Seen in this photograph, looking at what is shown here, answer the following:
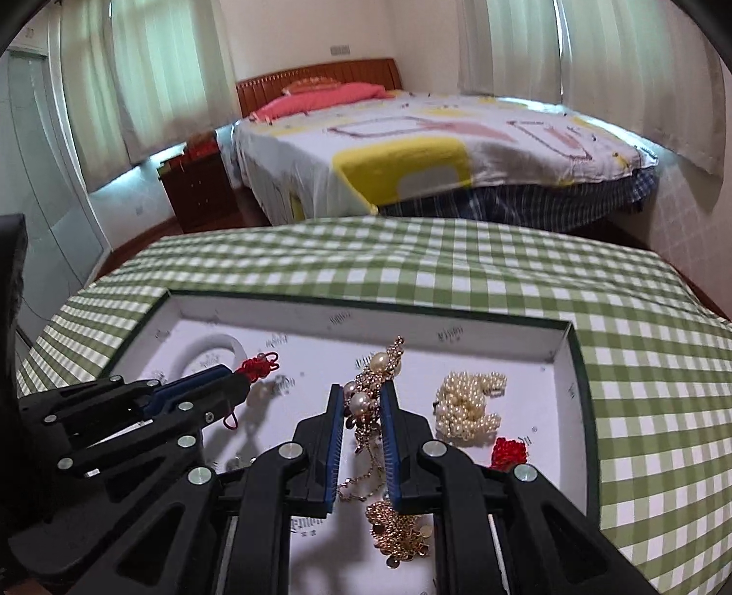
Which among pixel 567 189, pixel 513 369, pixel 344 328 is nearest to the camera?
pixel 513 369

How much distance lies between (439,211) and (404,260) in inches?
9.18

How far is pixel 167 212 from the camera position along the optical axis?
1.98m

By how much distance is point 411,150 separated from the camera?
1.290 feet

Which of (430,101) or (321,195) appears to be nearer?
(321,195)

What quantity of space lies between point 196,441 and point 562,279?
0.32 meters

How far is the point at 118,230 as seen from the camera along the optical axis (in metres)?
1.80

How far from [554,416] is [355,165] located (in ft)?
1.18

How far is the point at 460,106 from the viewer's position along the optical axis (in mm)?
953

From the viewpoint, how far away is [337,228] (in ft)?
1.20

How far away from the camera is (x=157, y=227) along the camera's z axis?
1.98 metres

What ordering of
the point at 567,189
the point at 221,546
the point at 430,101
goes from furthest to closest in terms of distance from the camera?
the point at 430,101 > the point at 567,189 > the point at 221,546

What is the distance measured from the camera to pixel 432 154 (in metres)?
0.40

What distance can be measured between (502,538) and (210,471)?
7.7 cm

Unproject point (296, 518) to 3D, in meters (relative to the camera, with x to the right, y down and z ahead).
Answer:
(-0.036, 0.113, 0.118)

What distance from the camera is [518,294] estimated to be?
0.21 m

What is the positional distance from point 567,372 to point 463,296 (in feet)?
0.33

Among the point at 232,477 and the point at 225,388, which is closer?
the point at 232,477

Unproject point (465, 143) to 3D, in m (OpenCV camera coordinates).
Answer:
(0.161, -0.252, 0.416)

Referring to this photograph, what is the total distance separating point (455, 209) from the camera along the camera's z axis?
45.7 centimetres

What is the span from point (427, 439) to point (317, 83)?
2.26 meters

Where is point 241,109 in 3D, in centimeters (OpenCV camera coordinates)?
(-92.6, -144.8, 178.8)

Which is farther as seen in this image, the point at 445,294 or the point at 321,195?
the point at 321,195
